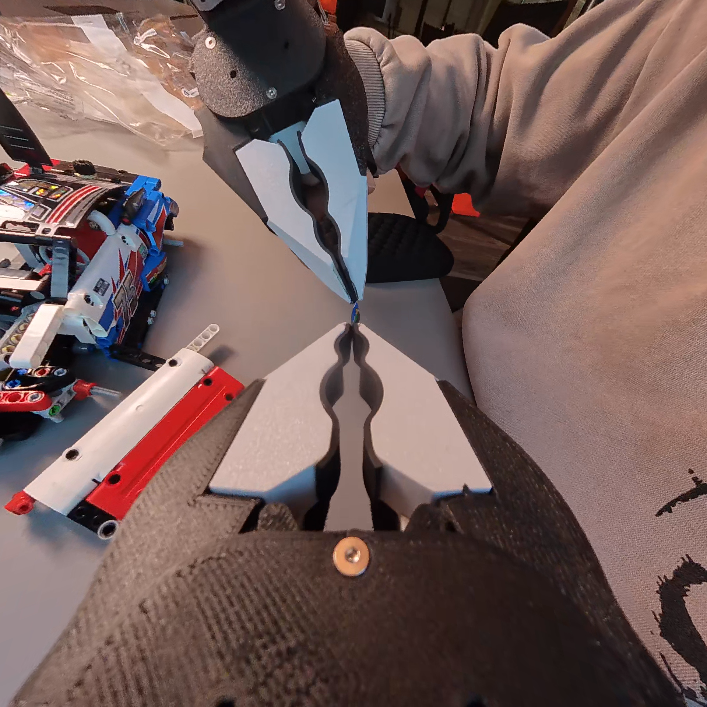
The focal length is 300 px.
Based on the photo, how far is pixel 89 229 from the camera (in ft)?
0.651

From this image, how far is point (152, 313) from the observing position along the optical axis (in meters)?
0.224

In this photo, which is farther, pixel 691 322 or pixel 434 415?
pixel 691 322

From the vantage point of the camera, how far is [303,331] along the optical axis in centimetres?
25.9

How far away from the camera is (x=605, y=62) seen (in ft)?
0.811

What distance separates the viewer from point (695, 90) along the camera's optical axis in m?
0.192

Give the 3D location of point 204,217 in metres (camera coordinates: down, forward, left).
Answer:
(-0.152, 0.331, 0.167)

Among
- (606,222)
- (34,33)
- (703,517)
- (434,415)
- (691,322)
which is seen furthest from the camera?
(34,33)

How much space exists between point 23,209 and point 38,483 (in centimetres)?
15.3

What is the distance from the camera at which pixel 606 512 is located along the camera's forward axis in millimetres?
174

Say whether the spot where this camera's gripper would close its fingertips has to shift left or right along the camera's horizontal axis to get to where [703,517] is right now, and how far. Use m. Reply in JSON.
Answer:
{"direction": "right", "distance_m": 0.176}

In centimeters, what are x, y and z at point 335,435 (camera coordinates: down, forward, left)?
(2.1, 7.8, 0.5)

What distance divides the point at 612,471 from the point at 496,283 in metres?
0.173

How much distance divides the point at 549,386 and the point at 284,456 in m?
0.222

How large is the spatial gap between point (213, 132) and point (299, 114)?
0.157 feet

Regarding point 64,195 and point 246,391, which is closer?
point 246,391

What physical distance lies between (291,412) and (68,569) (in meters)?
0.143

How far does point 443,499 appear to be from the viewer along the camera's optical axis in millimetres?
63

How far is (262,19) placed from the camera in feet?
0.493

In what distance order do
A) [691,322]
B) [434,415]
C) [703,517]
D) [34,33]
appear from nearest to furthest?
[434,415], [703,517], [691,322], [34,33]

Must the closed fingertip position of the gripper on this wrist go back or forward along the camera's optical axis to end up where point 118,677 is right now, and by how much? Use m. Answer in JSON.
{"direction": "back", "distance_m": 0.114}

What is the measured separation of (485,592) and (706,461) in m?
0.198

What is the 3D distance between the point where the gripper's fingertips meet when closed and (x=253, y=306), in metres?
0.143

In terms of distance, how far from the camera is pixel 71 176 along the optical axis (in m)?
0.228

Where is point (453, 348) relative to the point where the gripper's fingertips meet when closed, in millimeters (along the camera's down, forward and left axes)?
(10, 140, -98)

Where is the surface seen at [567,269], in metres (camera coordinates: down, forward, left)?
(-0.069, 0.242, -0.174)

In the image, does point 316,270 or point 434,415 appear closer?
point 434,415
